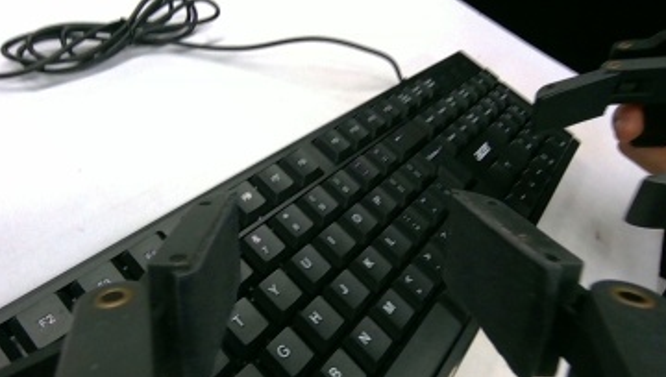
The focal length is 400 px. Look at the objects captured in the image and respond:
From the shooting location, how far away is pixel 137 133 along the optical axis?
206 millimetres

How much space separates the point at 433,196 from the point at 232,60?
16.4cm

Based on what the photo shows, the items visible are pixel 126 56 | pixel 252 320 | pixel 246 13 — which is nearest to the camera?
pixel 252 320

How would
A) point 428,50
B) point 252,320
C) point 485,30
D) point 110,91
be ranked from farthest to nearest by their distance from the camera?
1. point 485,30
2. point 428,50
3. point 110,91
4. point 252,320

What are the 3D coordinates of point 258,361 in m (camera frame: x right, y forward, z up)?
(-0.027, 0.140, -0.061)

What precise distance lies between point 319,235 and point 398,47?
0.24 m

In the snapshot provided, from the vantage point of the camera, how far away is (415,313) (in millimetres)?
175

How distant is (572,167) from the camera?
1.116 ft

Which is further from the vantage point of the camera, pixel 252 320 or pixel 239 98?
pixel 239 98

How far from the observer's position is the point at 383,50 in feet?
1.15

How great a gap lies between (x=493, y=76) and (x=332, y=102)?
0.15m

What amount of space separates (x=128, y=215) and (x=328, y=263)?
0.09 meters

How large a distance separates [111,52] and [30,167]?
0.291 ft

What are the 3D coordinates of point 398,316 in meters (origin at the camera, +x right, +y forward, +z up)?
(0.027, 0.169, -0.054)

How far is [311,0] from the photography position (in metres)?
0.36

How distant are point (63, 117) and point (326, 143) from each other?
0.445ft

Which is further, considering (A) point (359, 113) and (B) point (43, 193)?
(A) point (359, 113)

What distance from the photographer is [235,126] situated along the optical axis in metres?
0.23

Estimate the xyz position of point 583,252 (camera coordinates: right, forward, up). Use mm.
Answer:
(166, 274, -42)

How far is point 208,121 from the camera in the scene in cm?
23.0

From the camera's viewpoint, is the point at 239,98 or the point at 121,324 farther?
the point at 239,98

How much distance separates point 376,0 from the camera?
0.41 m

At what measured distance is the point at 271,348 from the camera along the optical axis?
0.462 feet
